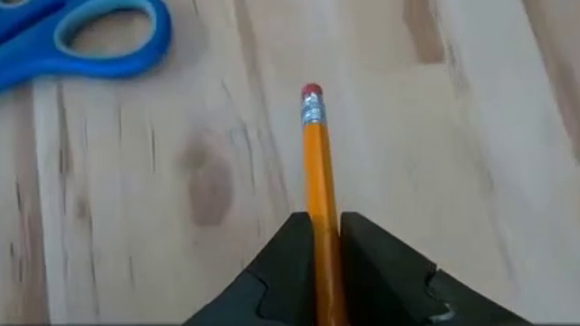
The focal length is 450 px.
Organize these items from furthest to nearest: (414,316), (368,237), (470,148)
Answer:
(470,148)
(368,237)
(414,316)

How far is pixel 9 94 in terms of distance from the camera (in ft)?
0.606

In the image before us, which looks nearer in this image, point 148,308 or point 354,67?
point 148,308

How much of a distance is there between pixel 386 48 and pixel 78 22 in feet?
0.428

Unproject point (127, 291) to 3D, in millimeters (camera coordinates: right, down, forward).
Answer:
(-62, 49, 172)

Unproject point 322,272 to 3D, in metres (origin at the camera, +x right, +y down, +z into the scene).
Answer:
(0.007, 0.022, 0.091)

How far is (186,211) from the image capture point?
0.587ft

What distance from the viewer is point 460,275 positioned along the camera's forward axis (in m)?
0.181

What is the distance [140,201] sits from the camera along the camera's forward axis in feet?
0.586

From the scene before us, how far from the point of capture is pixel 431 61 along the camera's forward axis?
19.9 centimetres

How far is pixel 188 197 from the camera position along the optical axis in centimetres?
18.0

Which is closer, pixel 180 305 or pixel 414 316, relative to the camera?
pixel 414 316

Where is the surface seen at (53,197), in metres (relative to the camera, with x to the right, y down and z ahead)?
(-0.093, 0.013, 0.177)

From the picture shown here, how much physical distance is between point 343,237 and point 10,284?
14.1 centimetres

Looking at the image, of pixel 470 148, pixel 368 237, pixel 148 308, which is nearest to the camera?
pixel 368 237

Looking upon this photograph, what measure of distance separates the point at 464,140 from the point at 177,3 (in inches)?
5.49

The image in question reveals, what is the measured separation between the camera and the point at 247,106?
0.189 m

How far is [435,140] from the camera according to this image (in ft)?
0.640

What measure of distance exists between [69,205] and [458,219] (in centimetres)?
15.8

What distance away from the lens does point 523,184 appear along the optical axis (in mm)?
194

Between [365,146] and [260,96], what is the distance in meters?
0.049

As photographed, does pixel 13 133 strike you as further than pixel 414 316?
Yes

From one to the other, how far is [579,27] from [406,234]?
128 millimetres
